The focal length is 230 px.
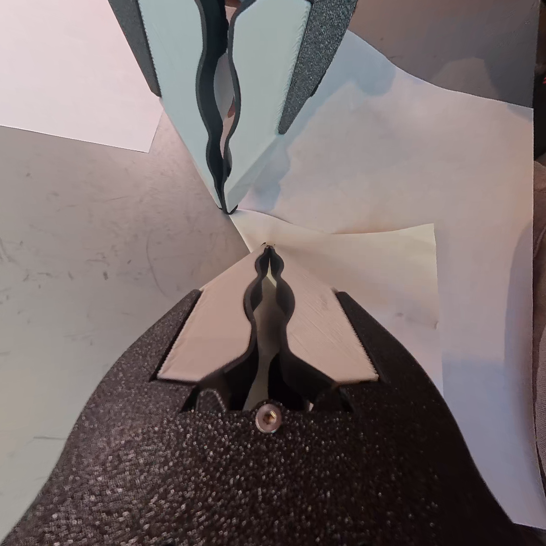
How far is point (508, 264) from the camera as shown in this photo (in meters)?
0.158

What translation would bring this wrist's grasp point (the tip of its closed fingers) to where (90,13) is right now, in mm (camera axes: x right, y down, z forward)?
(-153, -204, 40)

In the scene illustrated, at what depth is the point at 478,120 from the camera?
0.182m

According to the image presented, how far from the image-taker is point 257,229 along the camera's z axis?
0.158 metres

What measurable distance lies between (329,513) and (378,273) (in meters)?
0.136

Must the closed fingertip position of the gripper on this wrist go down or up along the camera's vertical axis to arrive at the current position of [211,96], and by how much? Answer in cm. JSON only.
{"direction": "up", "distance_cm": 7.1}

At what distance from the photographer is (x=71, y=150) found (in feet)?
0.544

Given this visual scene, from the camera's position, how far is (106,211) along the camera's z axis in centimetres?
15.7

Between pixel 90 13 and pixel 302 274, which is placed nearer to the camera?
pixel 302 274

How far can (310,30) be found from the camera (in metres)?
0.079

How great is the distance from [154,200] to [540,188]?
0.300 meters

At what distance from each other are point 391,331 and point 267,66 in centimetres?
15.2

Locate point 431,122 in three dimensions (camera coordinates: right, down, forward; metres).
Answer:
(0.125, -0.118, 0.180)

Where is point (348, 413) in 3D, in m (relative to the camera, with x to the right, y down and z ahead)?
(0.019, 0.036, 0.058)

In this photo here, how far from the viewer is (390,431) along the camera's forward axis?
0.052 meters

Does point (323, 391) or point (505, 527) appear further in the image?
point (323, 391)

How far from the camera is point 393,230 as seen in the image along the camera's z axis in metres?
0.161

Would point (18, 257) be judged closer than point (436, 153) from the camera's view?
Yes

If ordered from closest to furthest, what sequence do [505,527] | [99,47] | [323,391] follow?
1. [505,527]
2. [323,391]
3. [99,47]

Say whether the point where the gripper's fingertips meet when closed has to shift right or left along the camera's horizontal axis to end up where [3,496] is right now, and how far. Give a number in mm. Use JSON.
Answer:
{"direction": "left", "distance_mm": 142}

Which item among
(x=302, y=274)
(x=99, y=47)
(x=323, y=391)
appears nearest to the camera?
(x=323, y=391)

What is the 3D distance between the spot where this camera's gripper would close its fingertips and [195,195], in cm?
6.9

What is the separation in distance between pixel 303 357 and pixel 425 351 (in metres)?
0.116

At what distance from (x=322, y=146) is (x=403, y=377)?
166 mm

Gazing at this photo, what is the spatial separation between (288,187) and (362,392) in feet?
0.461

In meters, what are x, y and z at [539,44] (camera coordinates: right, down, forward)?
(0.261, -0.224, 0.225)

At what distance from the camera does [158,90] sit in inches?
4.06
